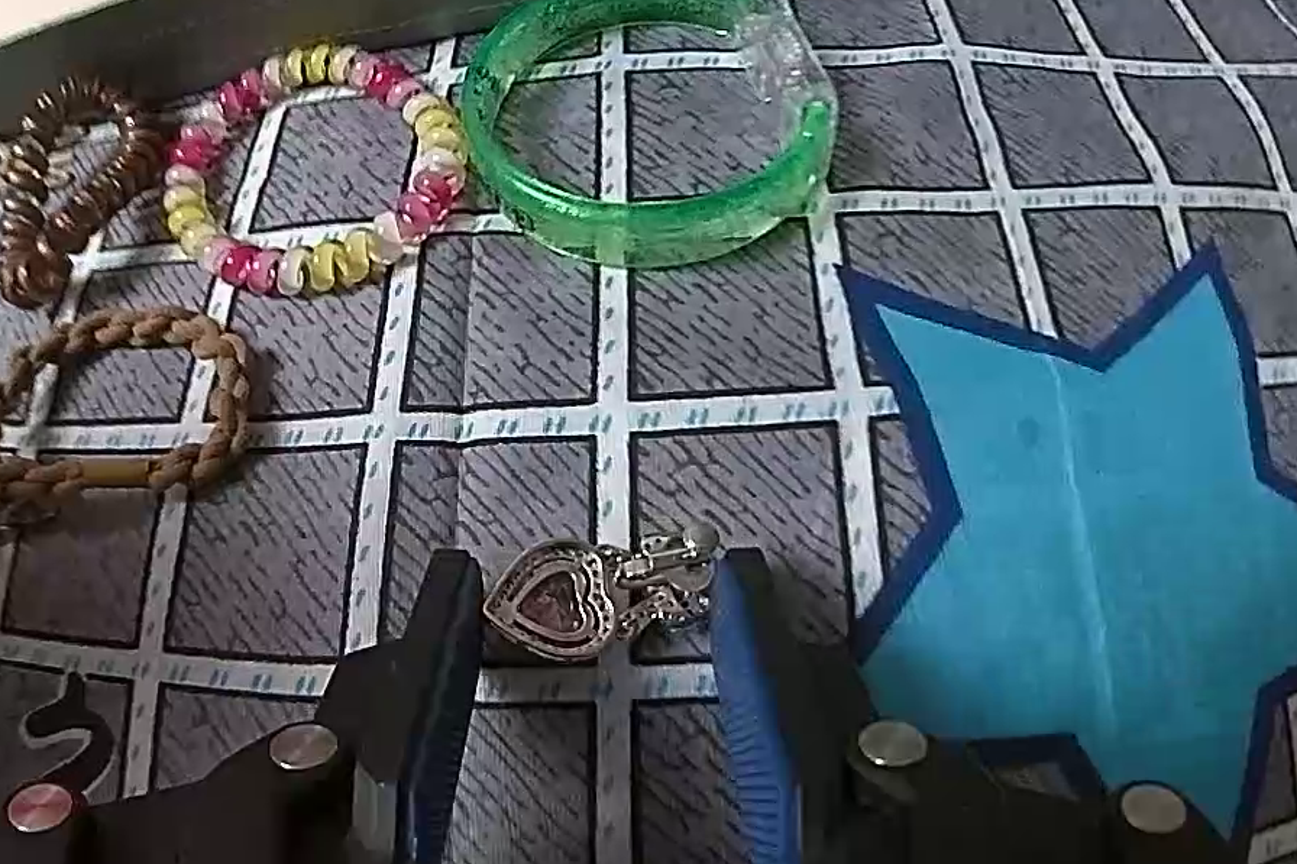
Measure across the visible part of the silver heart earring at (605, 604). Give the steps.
Actual size ≈ 1.6 cm
Edges: (599, 545), (610, 645)
Size in pixels = √((610 - 599)² + (645 - 545)²) = 101 px
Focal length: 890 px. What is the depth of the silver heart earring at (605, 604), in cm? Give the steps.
Depth = focal length × actual size / size in pixels = 890 × 1.6 / 101 = 14.1 cm
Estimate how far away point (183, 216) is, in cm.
17.0
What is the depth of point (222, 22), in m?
0.181
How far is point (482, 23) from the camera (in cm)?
19.4
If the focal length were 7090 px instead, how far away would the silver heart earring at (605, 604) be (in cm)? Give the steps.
Depth = focal length × actual size / size in pixels = 7090 × 1.6 / 101 = 112.3 cm
